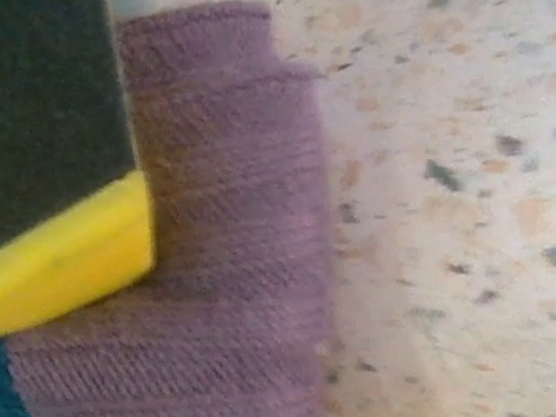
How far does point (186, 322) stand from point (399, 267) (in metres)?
0.03

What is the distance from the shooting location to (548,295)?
84 mm

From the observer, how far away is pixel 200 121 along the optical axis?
0.07 m

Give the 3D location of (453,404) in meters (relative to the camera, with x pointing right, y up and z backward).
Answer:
(0.023, -0.026, -0.087)

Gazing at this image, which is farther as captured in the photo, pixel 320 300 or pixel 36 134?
pixel 320 300

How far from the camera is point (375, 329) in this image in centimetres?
9.4

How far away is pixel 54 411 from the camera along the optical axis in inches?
3.05

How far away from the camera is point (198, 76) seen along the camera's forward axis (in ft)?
0.24

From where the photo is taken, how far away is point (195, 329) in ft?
0.24

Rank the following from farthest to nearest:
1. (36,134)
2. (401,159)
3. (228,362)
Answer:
(401,159) → (228,362) → (36,134)

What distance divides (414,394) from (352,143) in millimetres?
37

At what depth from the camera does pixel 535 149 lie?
0.287ft

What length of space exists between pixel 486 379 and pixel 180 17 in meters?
0.06

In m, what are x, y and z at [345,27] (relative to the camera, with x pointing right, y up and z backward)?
(0.010, 0.027, -0.102)

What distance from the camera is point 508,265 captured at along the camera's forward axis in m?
0.09

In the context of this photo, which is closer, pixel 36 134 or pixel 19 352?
pixel 36 134

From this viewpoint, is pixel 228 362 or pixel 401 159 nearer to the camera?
pixel 228 362

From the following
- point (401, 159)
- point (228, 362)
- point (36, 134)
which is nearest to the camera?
point (36, 134)

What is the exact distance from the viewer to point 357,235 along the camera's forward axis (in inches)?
3.81

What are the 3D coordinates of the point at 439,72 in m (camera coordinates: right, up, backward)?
(0.022, 0.019, -0.094)

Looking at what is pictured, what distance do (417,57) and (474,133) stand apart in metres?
0.01

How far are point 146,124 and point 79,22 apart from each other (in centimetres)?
2.9

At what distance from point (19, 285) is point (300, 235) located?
0.111 feet
